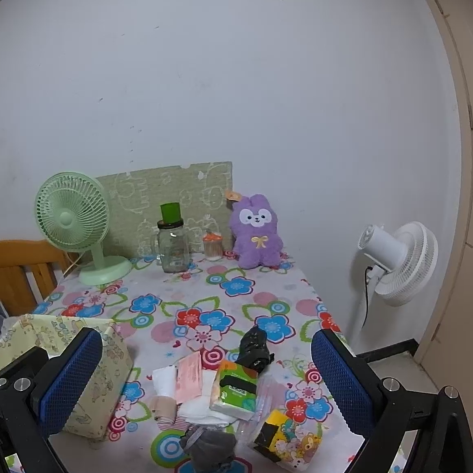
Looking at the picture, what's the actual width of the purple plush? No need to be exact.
Around 121 millimeters, I'd say.
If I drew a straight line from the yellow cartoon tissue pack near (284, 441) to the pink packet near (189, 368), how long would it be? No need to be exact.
That's roughly 178 millimeters.
